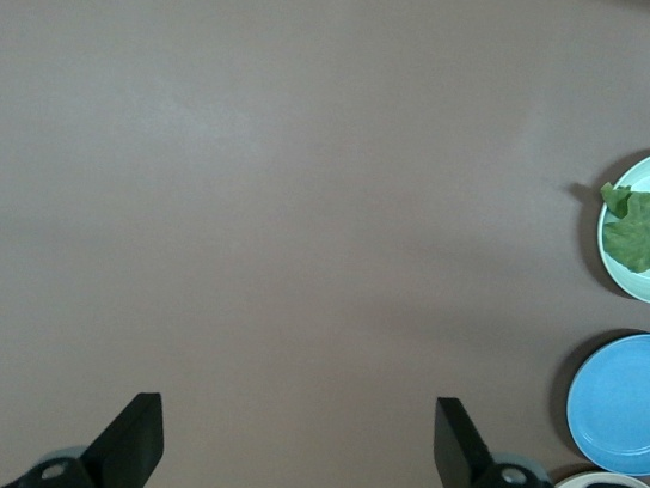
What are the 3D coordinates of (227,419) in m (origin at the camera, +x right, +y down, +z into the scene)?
(-0.134, 0.241, 0.636)

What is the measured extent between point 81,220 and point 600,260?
682mm

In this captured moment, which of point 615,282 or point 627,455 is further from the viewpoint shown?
point 627,455

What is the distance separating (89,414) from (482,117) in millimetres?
659

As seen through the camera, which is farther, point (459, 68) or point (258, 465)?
point (258, 465)

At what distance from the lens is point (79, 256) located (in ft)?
1.999

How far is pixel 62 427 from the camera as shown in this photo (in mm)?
640

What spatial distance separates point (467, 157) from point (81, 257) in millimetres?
519

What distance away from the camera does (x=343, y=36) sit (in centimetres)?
57.1

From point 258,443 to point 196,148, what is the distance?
0.406m

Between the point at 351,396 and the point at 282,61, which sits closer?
the point at 282,61

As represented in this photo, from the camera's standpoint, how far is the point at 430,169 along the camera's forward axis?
0.590m

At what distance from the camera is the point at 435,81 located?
0.577 m

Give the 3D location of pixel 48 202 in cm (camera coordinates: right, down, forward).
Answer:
(-36.0, -5.4, 60.1)

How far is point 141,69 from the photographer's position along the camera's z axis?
57.9 centimetres

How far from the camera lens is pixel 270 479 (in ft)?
2.121

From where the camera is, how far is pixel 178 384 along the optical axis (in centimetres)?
63.1

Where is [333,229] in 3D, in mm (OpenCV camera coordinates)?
(12, -19, 601)

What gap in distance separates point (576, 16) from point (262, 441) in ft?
2.253

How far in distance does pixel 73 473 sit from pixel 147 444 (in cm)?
3.6

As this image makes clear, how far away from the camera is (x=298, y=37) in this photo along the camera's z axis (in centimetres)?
57.2
